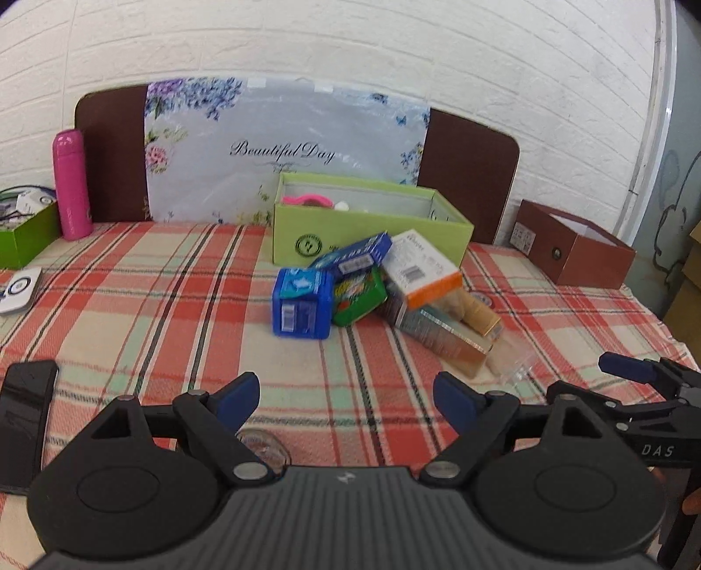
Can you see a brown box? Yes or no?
Yes.

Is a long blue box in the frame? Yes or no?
Yes.

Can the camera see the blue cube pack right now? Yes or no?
Yes.

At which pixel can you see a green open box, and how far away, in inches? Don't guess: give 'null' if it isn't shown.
<350, 223>, 15.9 inches

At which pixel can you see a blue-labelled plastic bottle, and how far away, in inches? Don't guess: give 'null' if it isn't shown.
null

